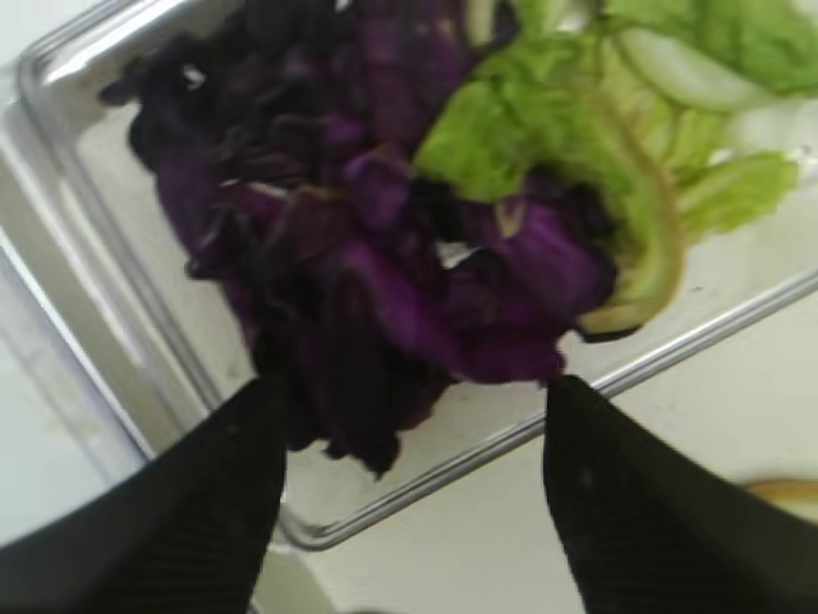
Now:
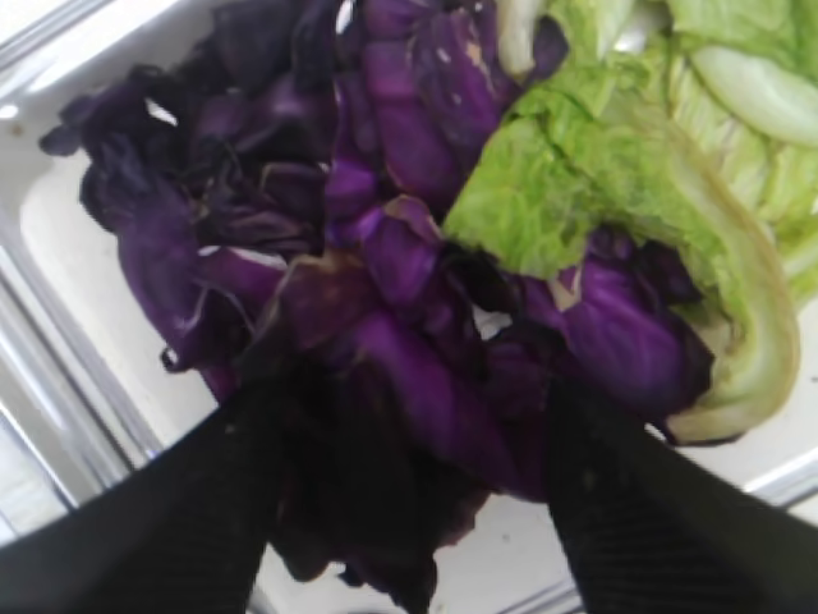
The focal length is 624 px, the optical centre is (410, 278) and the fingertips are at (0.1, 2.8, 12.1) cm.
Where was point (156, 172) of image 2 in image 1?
[190, 121]
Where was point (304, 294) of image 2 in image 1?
[303, 217]
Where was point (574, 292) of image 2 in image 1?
[515, 221]
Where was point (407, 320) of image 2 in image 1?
[382, 243]
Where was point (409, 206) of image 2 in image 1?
[389, 152]
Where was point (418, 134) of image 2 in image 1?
[398, 94]
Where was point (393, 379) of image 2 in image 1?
[369, 290]
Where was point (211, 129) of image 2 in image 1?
[235, 87]
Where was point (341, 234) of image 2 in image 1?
[334, 174]
